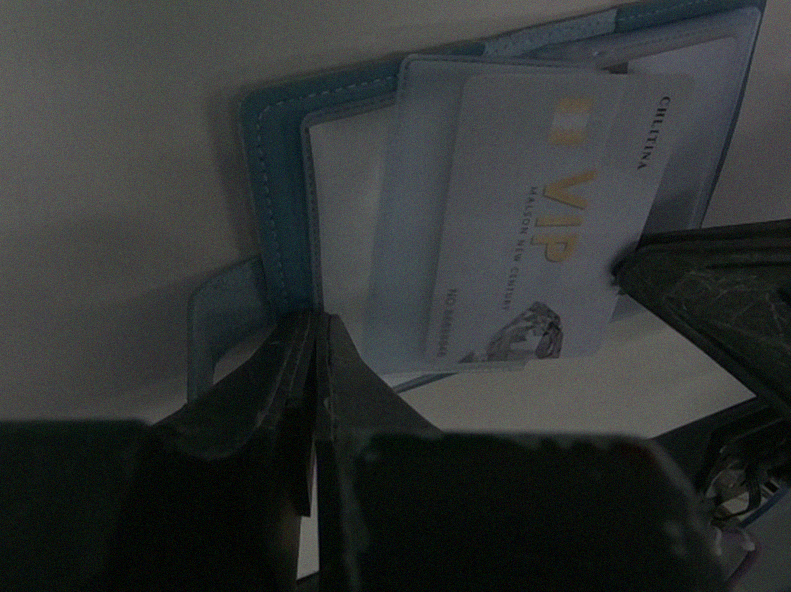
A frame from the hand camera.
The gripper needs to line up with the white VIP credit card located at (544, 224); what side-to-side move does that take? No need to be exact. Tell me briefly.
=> Probably 2 inches right.
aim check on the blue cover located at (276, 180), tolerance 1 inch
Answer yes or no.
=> no
